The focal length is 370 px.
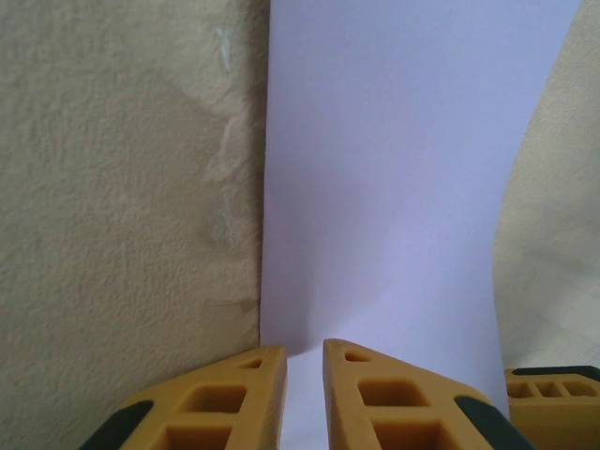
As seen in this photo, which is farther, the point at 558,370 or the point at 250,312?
the point at 558,370

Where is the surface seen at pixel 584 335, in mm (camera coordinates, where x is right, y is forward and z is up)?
(220, 276, -86)

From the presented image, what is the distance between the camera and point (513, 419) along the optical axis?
0.153m

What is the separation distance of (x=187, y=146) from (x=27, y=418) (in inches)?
2.13

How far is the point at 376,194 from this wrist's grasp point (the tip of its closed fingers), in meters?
0.046

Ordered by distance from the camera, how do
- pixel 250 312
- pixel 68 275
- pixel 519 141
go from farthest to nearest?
pixel 519 141
pixel 250 312
pixel 68 275

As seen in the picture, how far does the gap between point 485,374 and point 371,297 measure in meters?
0.098

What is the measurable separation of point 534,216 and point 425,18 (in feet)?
0.350

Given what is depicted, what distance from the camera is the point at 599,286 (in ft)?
0.827

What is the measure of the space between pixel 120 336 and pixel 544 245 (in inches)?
7.06

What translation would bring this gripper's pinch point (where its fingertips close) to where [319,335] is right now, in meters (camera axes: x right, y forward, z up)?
(0.005, 0.005, 0.004)

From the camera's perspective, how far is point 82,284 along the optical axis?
60 millimetres

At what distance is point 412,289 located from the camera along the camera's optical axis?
118 millimetres

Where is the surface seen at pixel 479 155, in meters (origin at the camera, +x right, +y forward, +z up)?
(0.058, 0.116, 0.021)

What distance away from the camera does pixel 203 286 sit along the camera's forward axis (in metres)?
0.073

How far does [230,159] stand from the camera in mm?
67

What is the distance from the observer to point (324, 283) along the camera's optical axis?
9.3cm

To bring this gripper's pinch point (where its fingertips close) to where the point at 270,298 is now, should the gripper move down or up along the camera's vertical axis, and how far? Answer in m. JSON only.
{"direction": "up", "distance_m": 0.017}

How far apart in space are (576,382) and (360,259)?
13.5 centimetres

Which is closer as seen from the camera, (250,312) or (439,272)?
(250,312)

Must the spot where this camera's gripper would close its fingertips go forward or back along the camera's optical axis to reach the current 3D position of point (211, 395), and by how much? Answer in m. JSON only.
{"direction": "back", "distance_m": 0.021}

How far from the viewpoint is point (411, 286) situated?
0.117 meters

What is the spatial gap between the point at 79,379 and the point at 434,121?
10.0 cm

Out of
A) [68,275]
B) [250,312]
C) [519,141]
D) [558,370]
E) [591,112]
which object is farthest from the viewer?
[558,370]

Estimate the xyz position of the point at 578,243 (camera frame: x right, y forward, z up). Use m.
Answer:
(0.153, 0.196, -0.011)

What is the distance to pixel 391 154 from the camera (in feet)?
0.303
